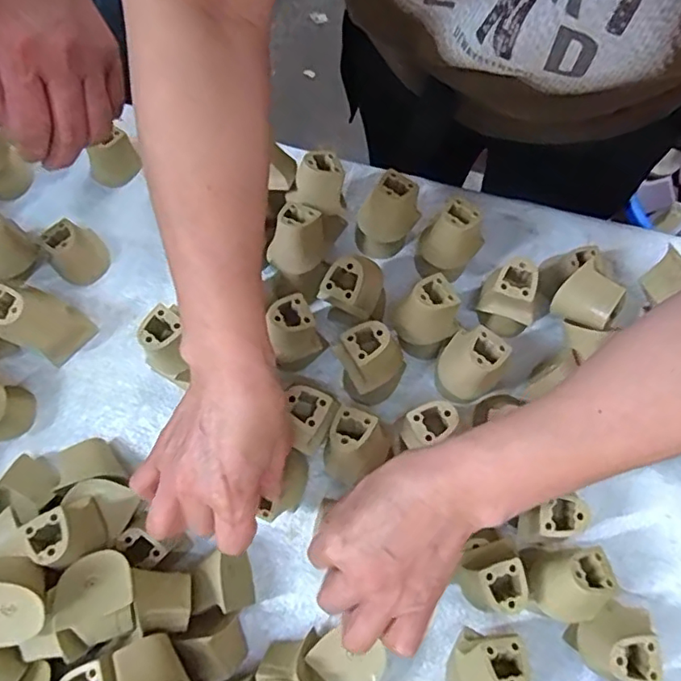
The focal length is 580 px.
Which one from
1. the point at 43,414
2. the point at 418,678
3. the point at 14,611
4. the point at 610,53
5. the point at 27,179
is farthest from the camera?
the point at 27,179

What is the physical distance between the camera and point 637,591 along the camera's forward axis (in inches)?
15.76

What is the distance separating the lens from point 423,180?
20.02 inches

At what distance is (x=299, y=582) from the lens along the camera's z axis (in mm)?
422

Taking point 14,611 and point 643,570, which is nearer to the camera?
point 14,611

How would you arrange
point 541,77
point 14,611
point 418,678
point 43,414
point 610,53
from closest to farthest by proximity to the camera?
point 610,53
point 541,77
point 14,611
point 418,678
point 43,414

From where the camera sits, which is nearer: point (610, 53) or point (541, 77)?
point (610, 53)

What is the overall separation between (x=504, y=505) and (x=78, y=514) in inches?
11.21

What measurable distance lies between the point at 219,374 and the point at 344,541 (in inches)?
4.44

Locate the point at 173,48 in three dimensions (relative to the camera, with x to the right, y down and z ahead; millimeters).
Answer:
(-77, -135, 270)

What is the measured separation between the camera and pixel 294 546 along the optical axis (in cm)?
43.0

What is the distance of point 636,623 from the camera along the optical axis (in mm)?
360

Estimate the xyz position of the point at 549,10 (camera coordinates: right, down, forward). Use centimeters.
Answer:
(9.5, -15.0, 25.6)

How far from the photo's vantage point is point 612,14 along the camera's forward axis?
0.775ft

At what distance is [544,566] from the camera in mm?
375

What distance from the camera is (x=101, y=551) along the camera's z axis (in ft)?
1.268

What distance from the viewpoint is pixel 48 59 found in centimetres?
37.1

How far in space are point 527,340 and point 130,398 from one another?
32.3 cm

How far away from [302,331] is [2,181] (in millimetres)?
309

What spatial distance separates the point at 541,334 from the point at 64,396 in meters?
0.388

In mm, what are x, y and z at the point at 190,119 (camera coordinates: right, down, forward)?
(-73, -108, 285)

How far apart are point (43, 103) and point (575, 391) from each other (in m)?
0.367

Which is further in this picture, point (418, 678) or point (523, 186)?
point (523, 186)
